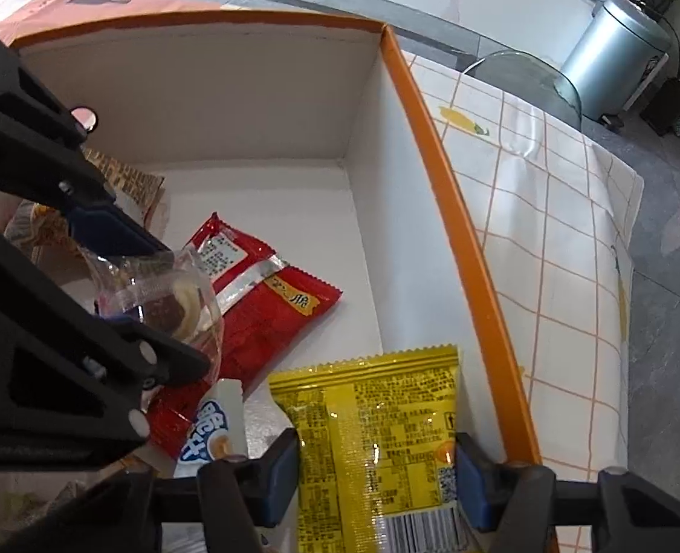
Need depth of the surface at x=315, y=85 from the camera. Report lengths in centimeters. 25.9
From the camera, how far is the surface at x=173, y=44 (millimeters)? 215
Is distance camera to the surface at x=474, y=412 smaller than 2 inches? No
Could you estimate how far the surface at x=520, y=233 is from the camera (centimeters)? 31.7
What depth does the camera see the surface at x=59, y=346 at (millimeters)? 98
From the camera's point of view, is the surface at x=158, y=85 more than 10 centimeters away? Yes
